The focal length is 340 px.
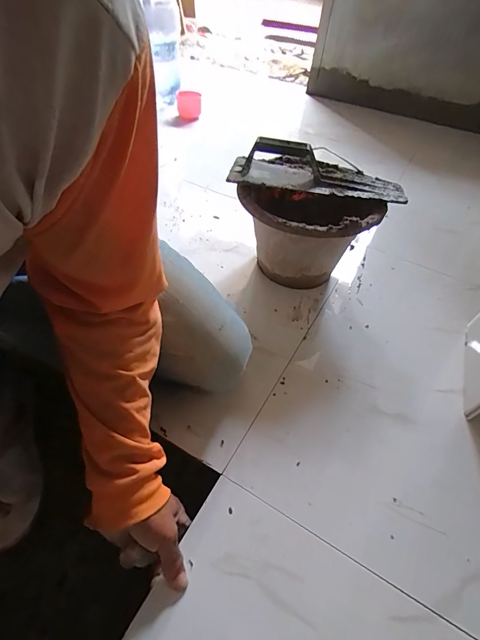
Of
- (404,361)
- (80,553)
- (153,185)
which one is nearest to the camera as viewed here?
(153,185)

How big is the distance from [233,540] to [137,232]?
34.0 centimetres

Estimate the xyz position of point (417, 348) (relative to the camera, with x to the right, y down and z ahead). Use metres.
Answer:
(0.314, 0.051, 0.603)

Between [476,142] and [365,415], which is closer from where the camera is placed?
[365,415]

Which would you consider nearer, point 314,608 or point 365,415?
point 314,608

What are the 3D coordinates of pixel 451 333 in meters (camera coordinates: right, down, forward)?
(0.392, 0.025, 0.633)

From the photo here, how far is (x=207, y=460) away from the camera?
43.6 cm

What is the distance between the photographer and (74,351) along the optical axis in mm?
330

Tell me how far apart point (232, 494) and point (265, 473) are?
0.162 ft

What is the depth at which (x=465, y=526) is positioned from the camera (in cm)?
40.9

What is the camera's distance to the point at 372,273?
72.8cm

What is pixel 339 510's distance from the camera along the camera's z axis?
1.345ft

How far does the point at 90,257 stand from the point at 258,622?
37.6cm

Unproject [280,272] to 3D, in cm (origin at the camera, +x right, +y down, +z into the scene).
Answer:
(7.8, -9.2, 66.1)

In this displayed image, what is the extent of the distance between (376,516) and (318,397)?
0.546 feet

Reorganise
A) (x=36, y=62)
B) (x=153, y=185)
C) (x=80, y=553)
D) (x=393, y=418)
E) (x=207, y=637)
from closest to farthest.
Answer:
(x=36, y=62)
(x=153, y=185)
(x=207, y=637)
(x=80, y=553)
(x=393, y=418)

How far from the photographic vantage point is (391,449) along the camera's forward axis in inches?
18.38

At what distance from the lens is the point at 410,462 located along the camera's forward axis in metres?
0.46

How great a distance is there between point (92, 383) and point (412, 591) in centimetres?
39.8

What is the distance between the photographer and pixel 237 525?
1.272 ft

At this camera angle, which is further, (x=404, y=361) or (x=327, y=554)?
(x=404, y=361)

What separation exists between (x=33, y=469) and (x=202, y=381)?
0.23 m

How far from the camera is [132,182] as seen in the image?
0.791 feet
